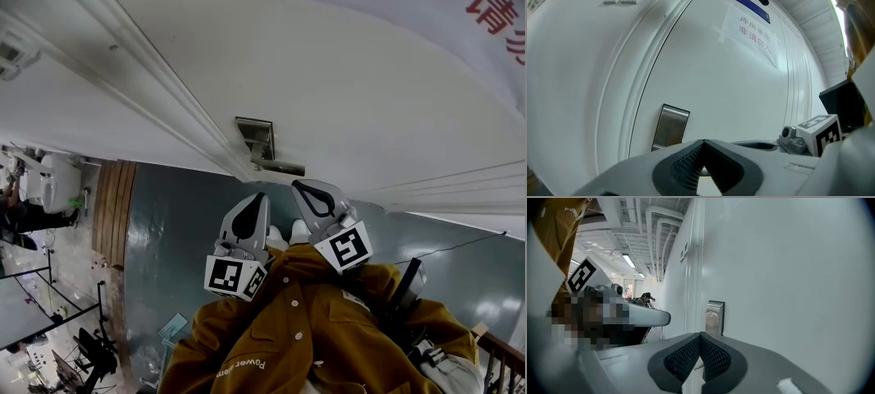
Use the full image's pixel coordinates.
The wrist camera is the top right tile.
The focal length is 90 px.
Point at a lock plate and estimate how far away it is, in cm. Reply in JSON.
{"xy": [669, 127], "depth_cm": 20.8}
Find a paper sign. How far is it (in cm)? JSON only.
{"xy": [752, 34], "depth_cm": 30.9}
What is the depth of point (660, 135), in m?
0.200
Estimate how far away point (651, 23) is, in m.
0.196
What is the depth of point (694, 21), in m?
0.247
